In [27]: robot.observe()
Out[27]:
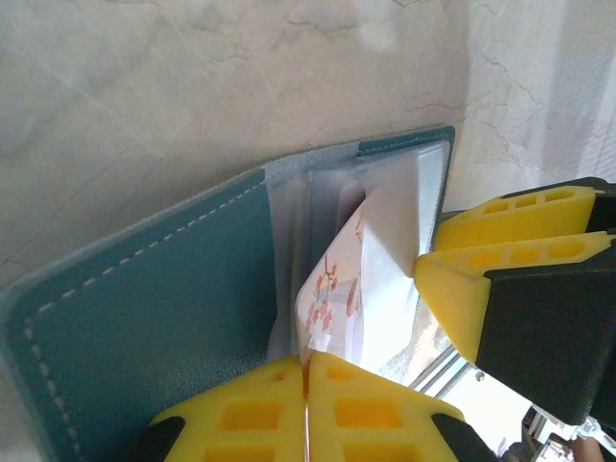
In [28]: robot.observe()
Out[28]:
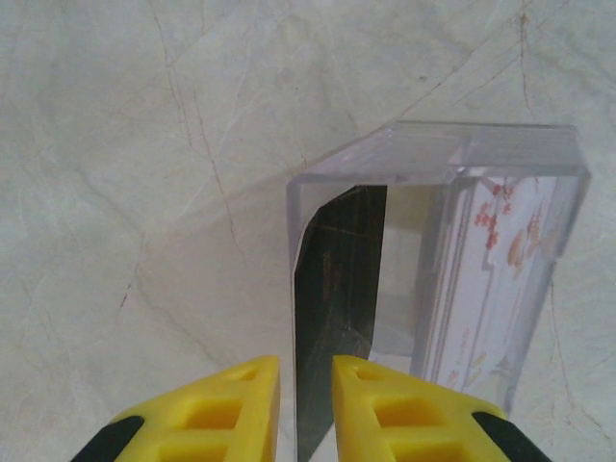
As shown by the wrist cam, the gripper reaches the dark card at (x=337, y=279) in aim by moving up.
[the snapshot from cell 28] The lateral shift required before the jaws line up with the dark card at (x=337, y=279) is 0.9 cm to the right.
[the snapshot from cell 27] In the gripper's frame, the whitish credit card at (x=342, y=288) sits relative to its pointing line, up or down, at 0.9 cm up.
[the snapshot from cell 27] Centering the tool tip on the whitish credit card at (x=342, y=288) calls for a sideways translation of 1.1 cm to the right.
